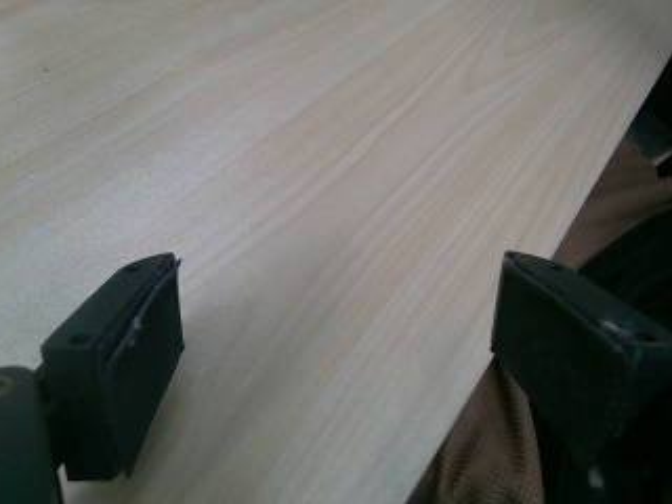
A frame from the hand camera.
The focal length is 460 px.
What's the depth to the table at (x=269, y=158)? 15.4 centimeters.
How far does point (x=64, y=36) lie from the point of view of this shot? 14.1 centimeters.
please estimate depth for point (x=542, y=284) 8.6 centimeters.
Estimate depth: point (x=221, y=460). 11.6 centimeters.
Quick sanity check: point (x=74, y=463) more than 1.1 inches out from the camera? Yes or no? Yes.
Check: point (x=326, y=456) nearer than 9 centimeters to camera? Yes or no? No.
